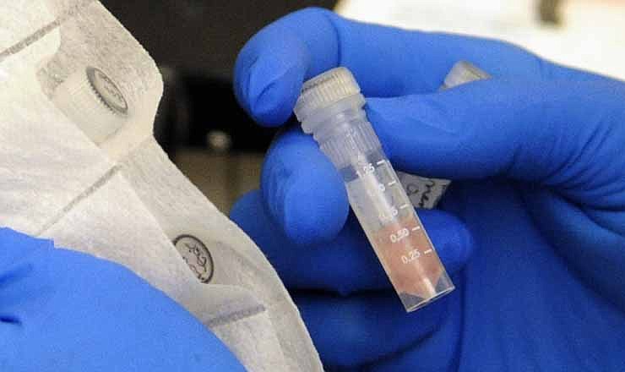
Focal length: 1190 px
For this image, determine the depth of the plastic sample vial at column 375, row 183. Roughly is fine. -> 23 cm, roughly.
The white vial cap at column 92, row 103 to the plastic sample vial at column 375, row 183, how far? Roughly is fine. -> The distance is about 6 cm.
From the camera, how far is pixel column 394, row 238? Roughly is fine. -> It's roughly 23 cm from the lens.
Tell me the distance from the viewpoint to the white vial cap at column 92, row 103. Roughly is fine. -> The white vial cap at column 92, row 103 sits about 20 cm away.
how far is pixel column 424, row 111 from pixel column 122, row 79 in real life
Roughly is fine. -> approx 6 cm
Which has the lower depth value, pixel column 532, row 314 or pixel column 122, row 79? -> Pixel column 122, row 79 is closer.
